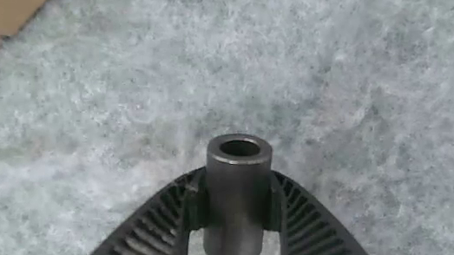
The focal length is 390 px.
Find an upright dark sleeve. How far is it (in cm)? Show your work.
Pixel: (237, 171)
Edges: (209, 198), (270, 200)
Size in the image = √((270 - 209)² + (200 - 198)²) = 61 px
Actual size ≈ 1.8 cm
Distance = focal length × actual size / size in the image = 390 × 1.8 / 61 = 11.5 cm
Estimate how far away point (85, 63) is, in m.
0.14
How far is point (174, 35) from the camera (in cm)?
14.4
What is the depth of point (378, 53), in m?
0.15
